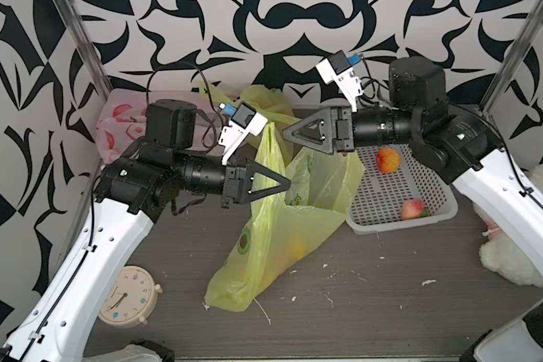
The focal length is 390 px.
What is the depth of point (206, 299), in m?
0.775
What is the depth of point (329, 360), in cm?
78.7
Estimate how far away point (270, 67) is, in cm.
116.0
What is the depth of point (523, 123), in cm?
110.7
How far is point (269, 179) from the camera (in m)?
0.592
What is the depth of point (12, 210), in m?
0.823
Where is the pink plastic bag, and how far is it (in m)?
(117, 129), 1.105 m
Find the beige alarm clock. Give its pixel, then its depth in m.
(132, 299), 0.832 m
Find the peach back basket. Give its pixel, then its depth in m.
(411, 210), 0.929 m
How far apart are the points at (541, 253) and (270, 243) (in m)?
0.363
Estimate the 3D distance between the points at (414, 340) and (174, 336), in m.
0.496
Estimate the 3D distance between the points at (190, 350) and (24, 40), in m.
0.756
